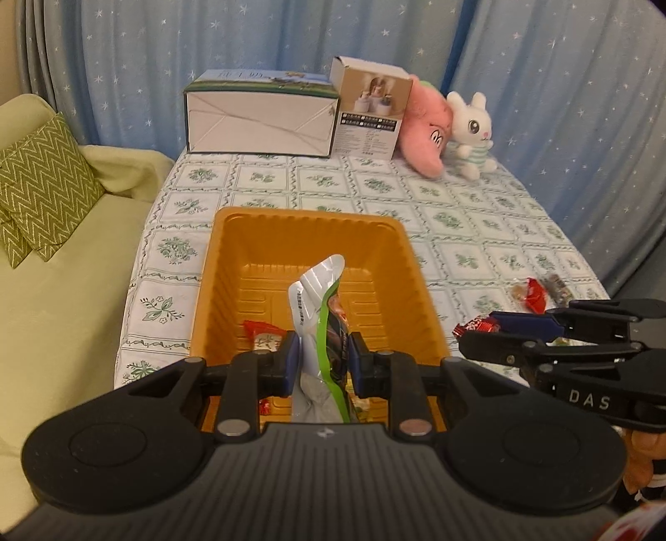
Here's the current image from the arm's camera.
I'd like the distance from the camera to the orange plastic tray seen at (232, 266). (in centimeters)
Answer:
Approximately 32.9 centimeters.
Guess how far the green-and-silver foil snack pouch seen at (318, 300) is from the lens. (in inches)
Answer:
Looks like 5.7 inches.
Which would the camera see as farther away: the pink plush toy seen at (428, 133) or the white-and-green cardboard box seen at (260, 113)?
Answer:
The pink plush toy sits farther back.
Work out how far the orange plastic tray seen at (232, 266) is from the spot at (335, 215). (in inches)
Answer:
About 5.1 inches, straight-line.
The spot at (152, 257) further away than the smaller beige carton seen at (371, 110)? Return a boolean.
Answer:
false
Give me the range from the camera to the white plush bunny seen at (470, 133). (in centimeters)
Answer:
55.6 centimeters, roughly.
